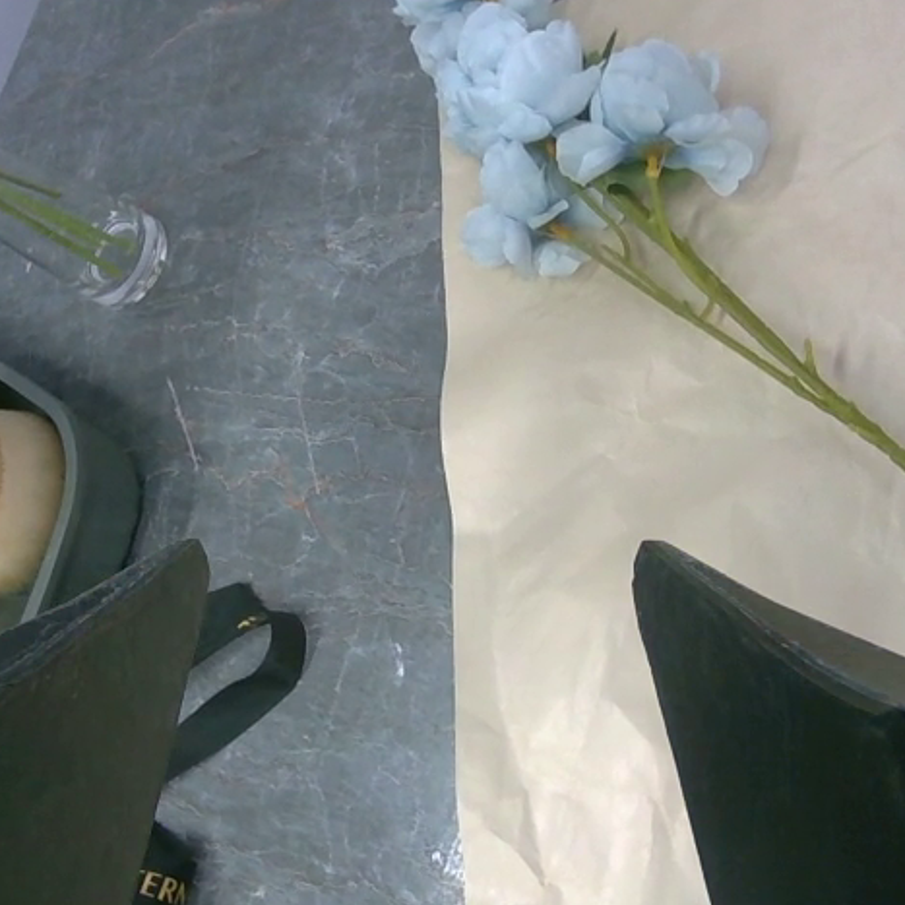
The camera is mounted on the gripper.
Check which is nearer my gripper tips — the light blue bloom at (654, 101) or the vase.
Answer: light blue bloom
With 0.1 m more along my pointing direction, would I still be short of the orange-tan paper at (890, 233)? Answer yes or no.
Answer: yes
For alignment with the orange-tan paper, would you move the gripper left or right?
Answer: right
